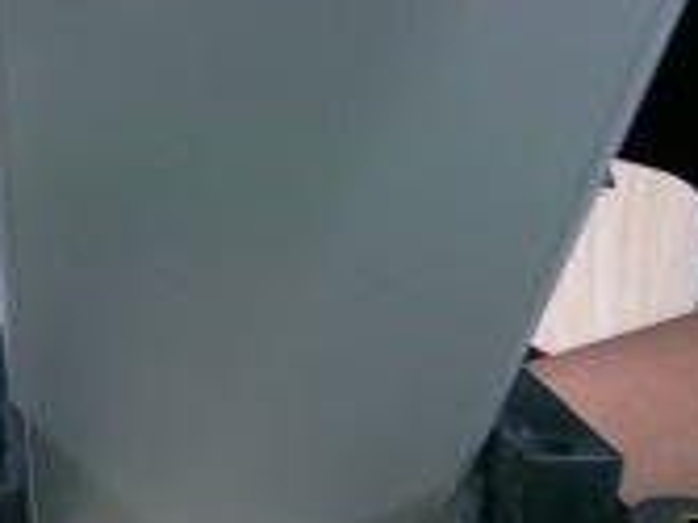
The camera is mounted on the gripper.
Please tell me the depth of pixel (119,274) as seen from the camera. Tell me briefly.
I'd say 7.0 centimeters.
distance from camera to pixel (695,458)? Tell me briefly.
Looks like 26.0 centimeters.
Is the separation between pixel (22,94) and the camera under 5 centimeters? Answer yes or no.
No.
Camera distance of pixel (503,520)? Tell me briefly.
8.5 centimeters from the camera.
Estimate depth: pixel (73,135). Tell me briefly.
Its depth is about 6.4 centimeters.
